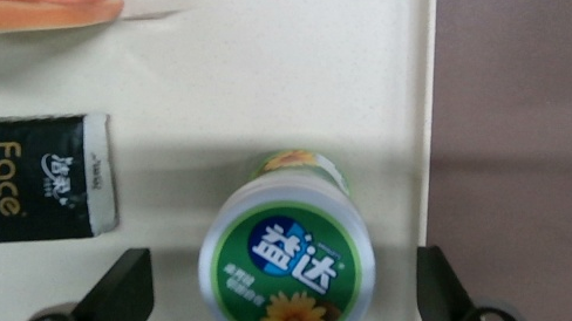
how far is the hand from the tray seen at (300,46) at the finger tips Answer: 98mm
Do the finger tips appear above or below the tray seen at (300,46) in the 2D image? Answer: below
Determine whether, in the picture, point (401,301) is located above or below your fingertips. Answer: below
